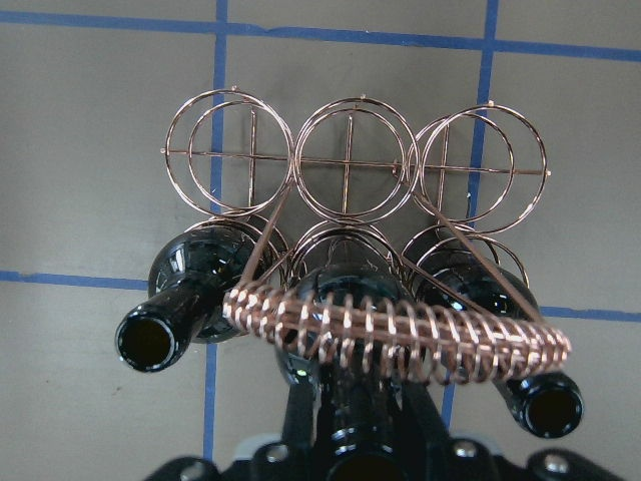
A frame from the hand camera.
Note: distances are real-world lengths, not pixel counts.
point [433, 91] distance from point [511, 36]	83mm
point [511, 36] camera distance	409mm
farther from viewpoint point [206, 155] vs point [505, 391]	point [206, 155]
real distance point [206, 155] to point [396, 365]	348mm
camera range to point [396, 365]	127mm
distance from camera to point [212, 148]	428mm
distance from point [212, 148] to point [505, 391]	325mm
